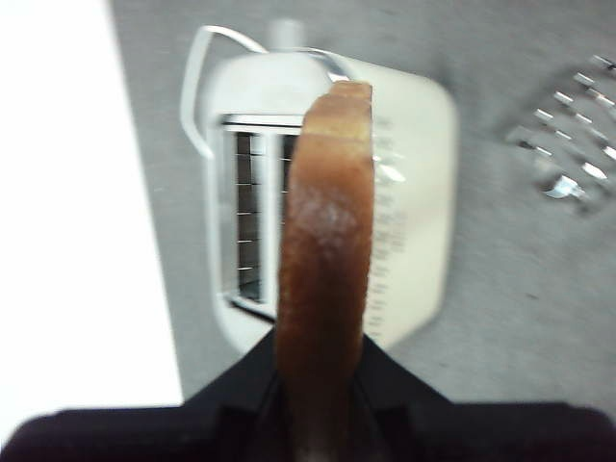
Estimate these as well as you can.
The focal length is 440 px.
Question: How much more distant than point (351,294) is point (143,147), in mm? No need to be exact. Just the number.
Answer: 676

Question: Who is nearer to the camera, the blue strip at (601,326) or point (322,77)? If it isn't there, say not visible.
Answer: not visible

Question: Estimate how far point (124,385) lies from point (602,331) in the physical scene. Report lengths in mm. No need to be exact. Just the number.
Answer: 704

